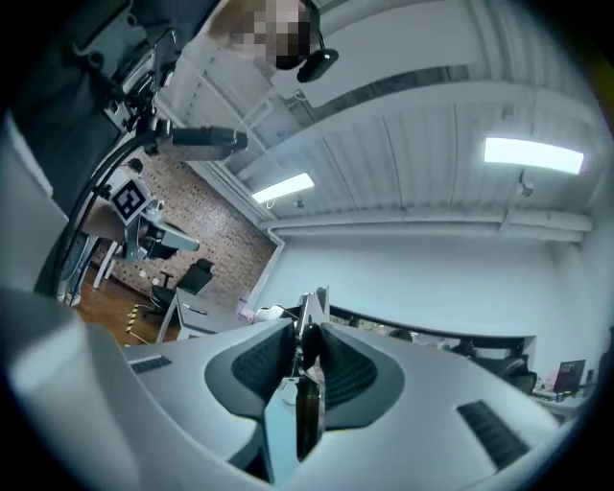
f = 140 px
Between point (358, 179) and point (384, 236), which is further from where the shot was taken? point (384, 236)
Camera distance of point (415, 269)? 1.64 meters
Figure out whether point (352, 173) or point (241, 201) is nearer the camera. point (352, 173)
